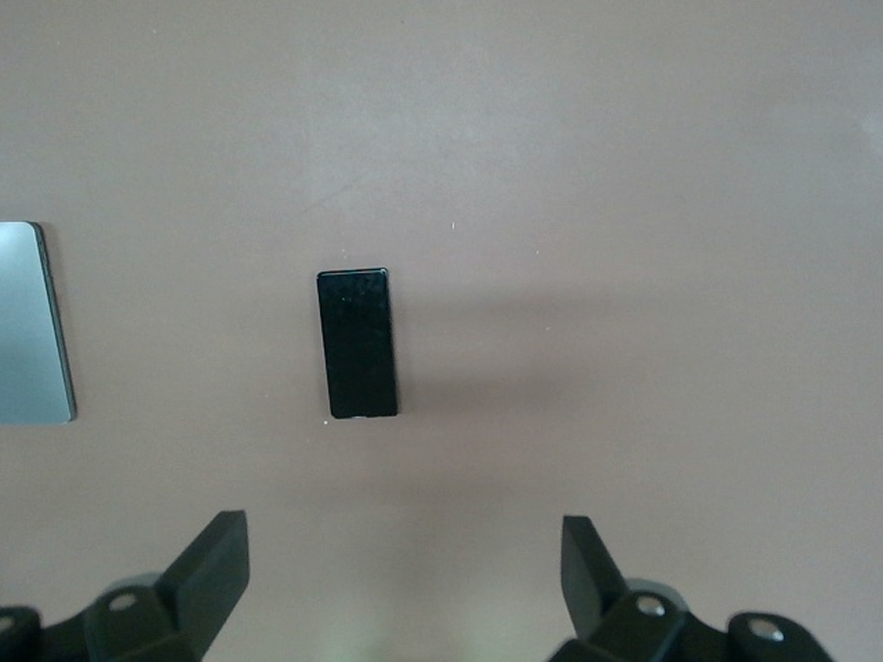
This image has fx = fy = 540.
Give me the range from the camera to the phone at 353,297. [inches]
21.5 in or so.
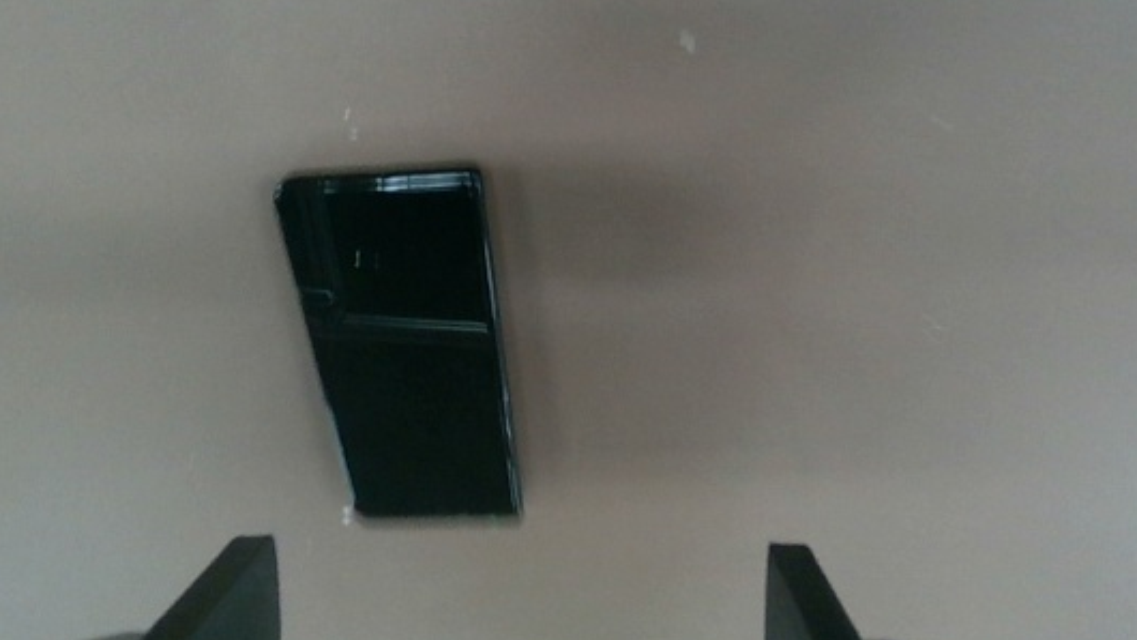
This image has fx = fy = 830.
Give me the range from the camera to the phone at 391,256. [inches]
11.4 in or so.
